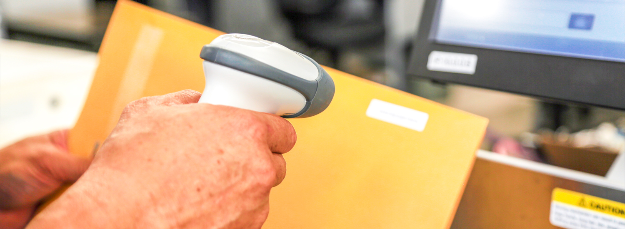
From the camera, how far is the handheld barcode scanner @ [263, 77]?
Somewhere near 11.5in.
